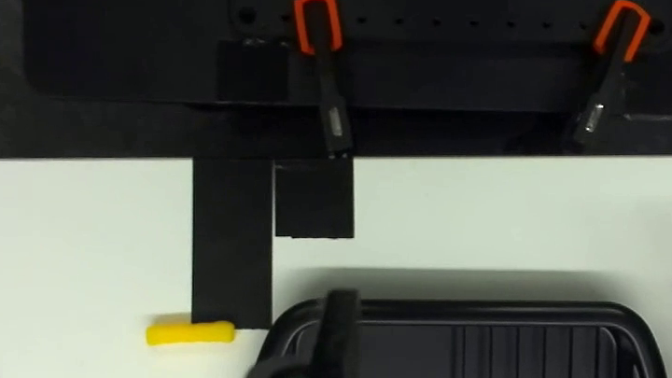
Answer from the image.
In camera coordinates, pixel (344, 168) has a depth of 18 inches.
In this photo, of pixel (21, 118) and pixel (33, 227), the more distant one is pixel (21, 118).
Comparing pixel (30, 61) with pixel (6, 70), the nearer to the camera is pixel (30, 61).
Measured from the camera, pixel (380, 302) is 16 inches away.
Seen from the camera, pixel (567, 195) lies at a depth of 17 inches.
